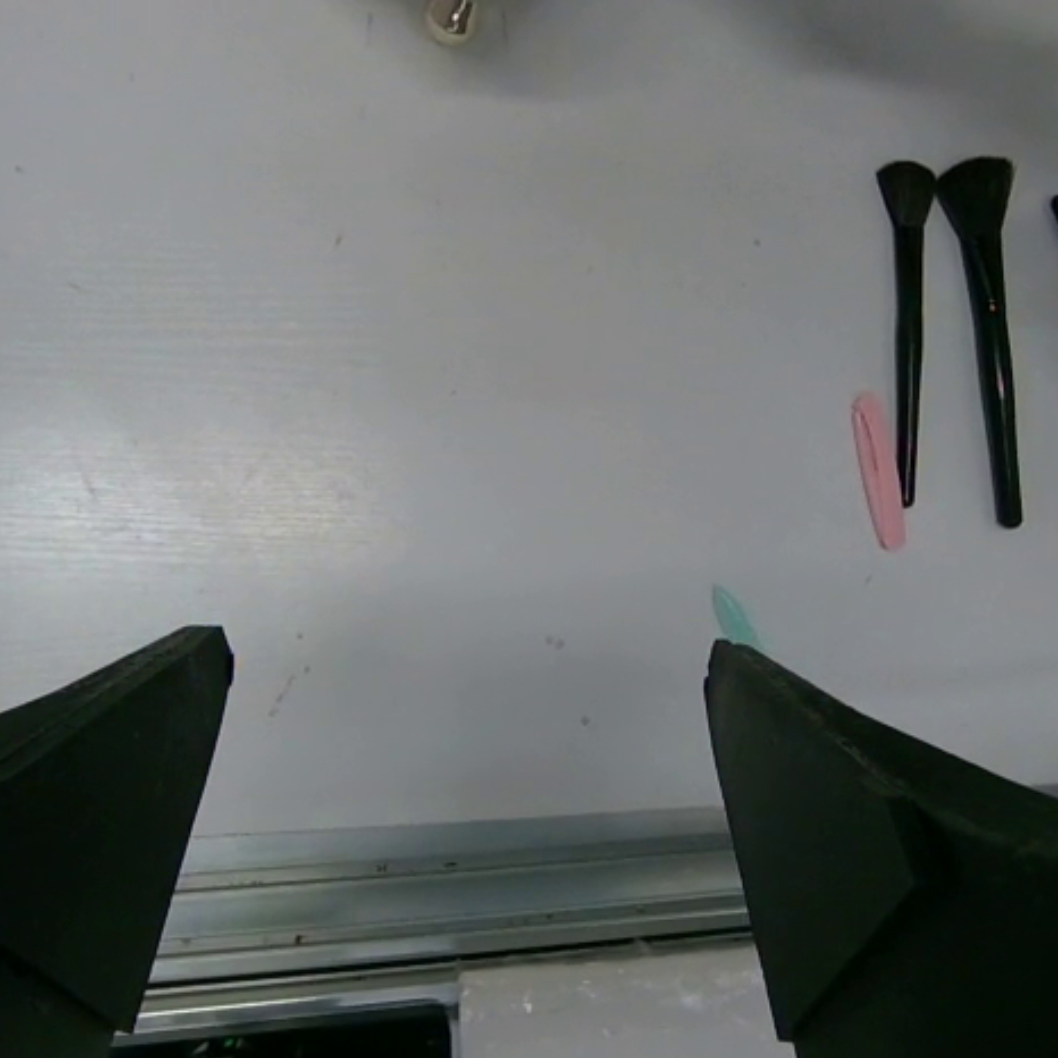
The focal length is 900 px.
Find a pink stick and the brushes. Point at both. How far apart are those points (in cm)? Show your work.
Pink stick: at (877, 471), depth ~ 44.8 cm
Brushes: at (907, 318), depth ~ 45.0 cm
Offset in the image plane ~ 7.9 cm
Depth offset = 45.0 - 44.8 = 0.2 cm
Total distance = sqrt(offset in the image plane**2 + depth offset**2) = sqrt(7.9**2 + 0.2**2) = 7.9 cm
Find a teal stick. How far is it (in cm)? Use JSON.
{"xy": [736, 616], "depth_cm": 43.8}
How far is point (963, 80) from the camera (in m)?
0.46
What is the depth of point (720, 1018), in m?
0.43
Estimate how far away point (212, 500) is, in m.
0.40
